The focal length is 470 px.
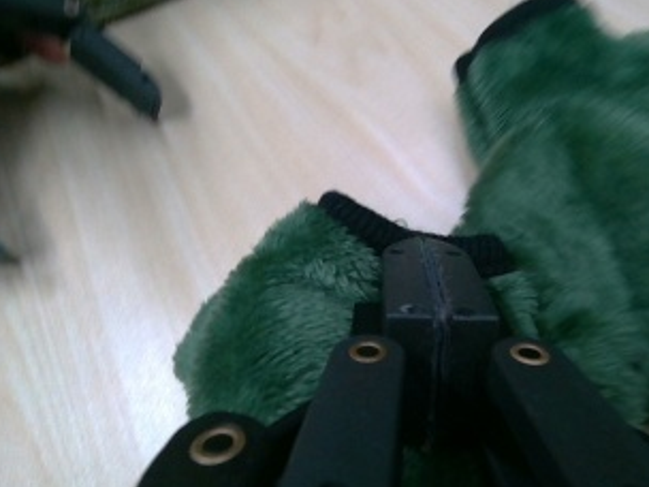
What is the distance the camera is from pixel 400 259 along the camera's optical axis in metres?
0.093

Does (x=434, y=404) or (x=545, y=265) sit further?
(x=545, y=265)

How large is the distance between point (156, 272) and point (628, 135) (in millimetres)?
162

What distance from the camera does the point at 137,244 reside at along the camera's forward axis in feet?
0.605

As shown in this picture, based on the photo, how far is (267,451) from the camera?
5.8 cm

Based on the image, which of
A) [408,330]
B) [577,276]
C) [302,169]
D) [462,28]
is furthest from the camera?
[462,28]

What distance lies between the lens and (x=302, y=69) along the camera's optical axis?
221 millimetres

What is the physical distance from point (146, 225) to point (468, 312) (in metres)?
0.149

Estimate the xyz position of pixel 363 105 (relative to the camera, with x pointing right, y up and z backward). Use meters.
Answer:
(0.017, 0.059, -0.199)

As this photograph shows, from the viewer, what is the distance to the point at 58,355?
16.5cm

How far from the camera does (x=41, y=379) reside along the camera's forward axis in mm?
162

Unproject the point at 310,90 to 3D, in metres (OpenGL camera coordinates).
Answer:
(-0.006, 0.069, -0.211)

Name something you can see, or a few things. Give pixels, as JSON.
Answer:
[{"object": "black-trimmed cuff", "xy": [366, 221]}]

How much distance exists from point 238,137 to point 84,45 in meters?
0.070

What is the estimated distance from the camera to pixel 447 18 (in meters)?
0.221

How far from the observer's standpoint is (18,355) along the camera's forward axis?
0.554 feet

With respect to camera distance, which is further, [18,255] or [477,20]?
[477,20]

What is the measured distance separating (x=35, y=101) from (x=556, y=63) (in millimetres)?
245
